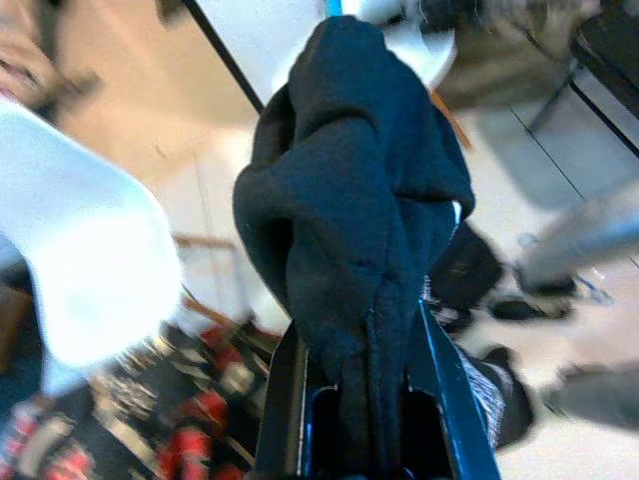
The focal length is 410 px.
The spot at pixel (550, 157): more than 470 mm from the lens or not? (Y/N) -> Y
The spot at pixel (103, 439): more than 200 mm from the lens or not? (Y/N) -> Y
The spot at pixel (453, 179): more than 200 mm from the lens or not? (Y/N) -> N
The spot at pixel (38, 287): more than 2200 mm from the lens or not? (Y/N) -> N
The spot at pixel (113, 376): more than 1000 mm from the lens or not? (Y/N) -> N
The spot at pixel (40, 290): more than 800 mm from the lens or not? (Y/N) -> Y
